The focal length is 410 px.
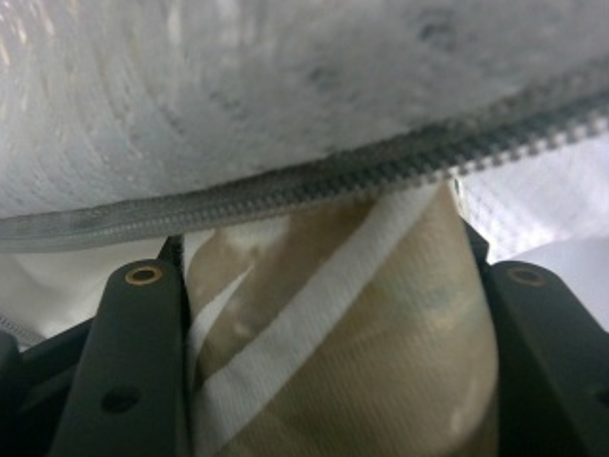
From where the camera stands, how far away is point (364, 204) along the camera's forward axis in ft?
0.218

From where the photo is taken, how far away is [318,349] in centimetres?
6.2

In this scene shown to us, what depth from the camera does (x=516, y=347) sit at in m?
0.064

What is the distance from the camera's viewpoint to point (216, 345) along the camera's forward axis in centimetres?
6.8

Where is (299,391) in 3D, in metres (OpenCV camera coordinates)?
(-0.001, 0.024, 0.061)

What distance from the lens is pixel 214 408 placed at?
0.064 metres

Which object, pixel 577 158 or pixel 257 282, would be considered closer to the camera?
pixel 257 282

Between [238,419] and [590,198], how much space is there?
25.1cm

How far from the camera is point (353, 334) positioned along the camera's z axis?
6.1 cm

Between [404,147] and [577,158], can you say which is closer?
[404,147]

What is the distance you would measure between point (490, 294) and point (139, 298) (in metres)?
0.063

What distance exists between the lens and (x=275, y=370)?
0.205 feet

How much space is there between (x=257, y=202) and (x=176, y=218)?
0.019 meters

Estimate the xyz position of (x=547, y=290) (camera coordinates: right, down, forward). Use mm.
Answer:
(43, 11, 76)

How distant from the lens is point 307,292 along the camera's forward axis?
0.065 m

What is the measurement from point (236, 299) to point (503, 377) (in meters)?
0.044
